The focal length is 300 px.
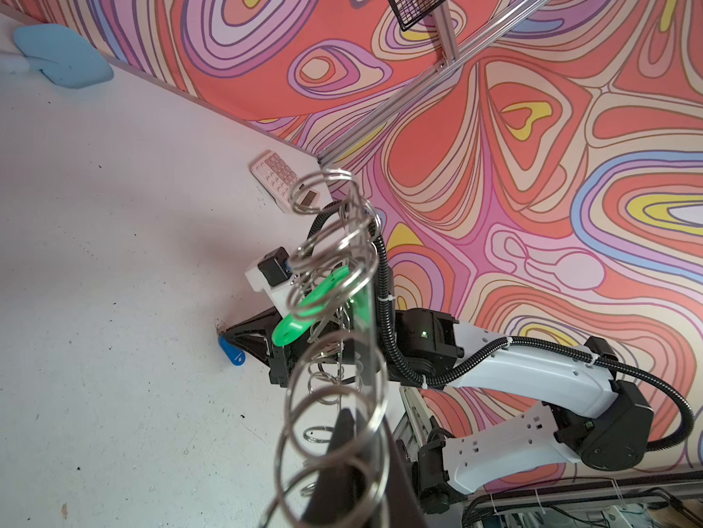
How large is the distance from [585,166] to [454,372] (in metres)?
0.610

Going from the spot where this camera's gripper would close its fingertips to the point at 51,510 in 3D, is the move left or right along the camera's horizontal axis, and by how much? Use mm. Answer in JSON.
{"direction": "left", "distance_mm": 233}

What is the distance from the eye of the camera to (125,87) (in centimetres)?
44.1

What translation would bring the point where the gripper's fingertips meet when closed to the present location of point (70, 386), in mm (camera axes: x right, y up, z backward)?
(-252, -52, -176)

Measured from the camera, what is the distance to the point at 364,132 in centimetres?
88.8

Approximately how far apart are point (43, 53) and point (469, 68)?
0.822 meters

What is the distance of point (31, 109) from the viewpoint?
329 mm

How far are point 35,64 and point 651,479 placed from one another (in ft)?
4.006

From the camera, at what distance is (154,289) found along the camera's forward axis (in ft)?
1.183

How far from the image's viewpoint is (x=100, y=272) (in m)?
0.323

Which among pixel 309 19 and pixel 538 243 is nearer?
pixel 309 19

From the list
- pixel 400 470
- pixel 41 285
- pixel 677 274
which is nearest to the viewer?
pixel 400 470

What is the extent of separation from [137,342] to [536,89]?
0.899 m

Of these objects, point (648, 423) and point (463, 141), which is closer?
point (648, 423)

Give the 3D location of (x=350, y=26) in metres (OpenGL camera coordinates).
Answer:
(-0.001, 0.450, -0.590)

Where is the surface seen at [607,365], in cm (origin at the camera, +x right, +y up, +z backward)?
(30.2, -11.1, -34.0)

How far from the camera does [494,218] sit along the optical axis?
2.424 feet

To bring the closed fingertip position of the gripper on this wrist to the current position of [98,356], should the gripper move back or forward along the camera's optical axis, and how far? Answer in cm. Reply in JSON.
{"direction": "forward", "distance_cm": 20.0}

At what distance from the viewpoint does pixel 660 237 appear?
0.593 m

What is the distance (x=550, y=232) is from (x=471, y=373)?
513 mm

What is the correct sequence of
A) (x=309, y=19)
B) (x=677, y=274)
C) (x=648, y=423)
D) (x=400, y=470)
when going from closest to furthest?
(x=400, y=470), (x=648, y=423), (x=309, y=19), (x=677, y=274)

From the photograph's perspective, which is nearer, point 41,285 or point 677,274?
point 41,285

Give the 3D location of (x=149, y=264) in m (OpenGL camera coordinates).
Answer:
(-0.247, 0.000, -0.367)

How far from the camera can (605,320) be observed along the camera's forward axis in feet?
2.115

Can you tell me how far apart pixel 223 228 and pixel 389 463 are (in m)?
0.481

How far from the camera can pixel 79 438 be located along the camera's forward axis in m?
0.263

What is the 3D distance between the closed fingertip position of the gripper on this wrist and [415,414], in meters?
0.727
